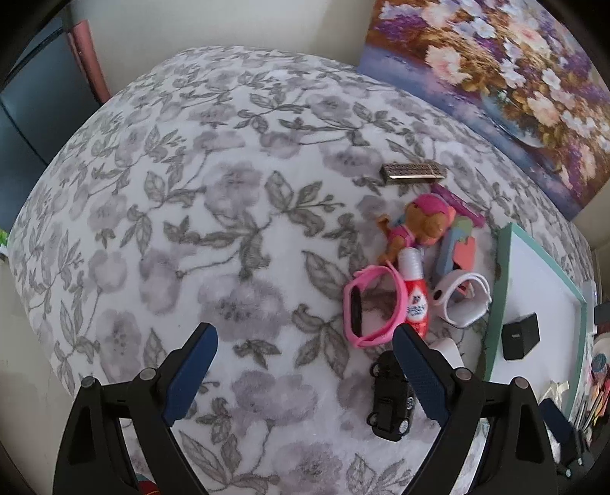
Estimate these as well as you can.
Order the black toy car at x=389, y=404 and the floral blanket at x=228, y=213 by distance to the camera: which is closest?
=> The black toy car.
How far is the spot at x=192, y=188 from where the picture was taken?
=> 227 mm.
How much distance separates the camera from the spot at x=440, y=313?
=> 168 mm.
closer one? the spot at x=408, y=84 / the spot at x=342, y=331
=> The spot at x=342, y=331.
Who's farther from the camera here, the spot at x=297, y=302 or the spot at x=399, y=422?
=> The spot at x=297, y=302.
